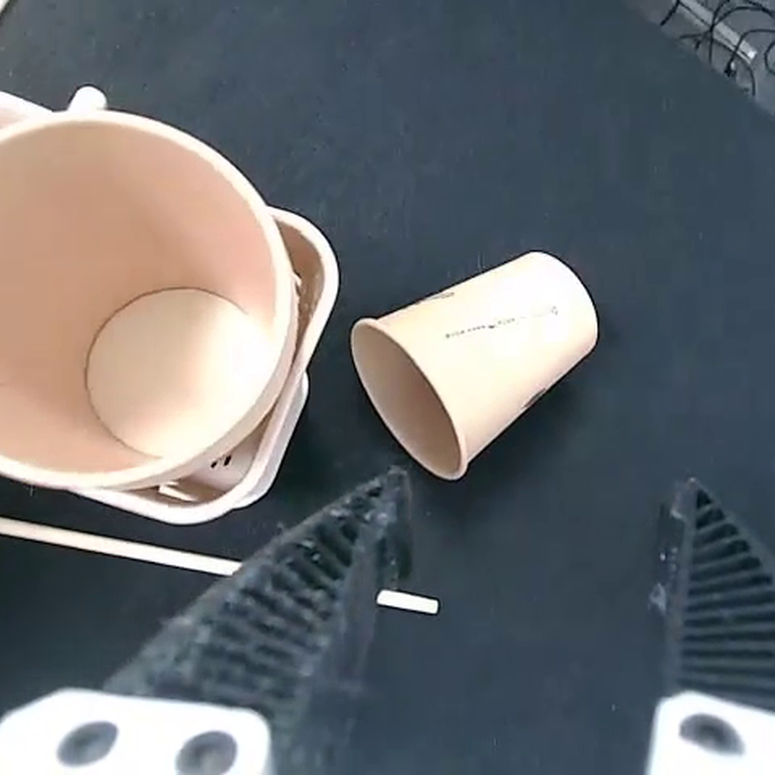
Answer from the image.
### Any idea how wide the paper cup near (459, 362) is?
0.059 m

### How long is the paper cup near (459, 362) in reality?
0.101 m

